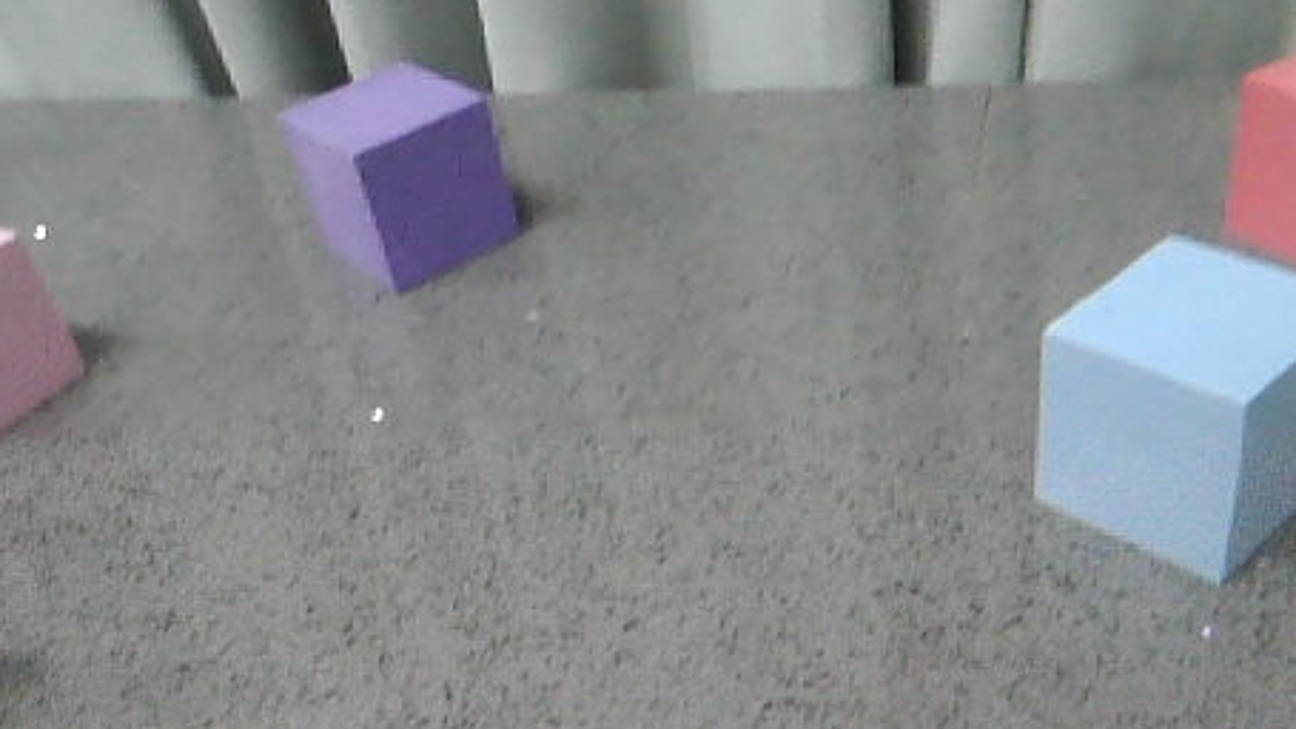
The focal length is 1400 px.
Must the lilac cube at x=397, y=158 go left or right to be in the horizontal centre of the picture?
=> Right
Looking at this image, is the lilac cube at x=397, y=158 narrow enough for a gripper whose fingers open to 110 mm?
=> Yes
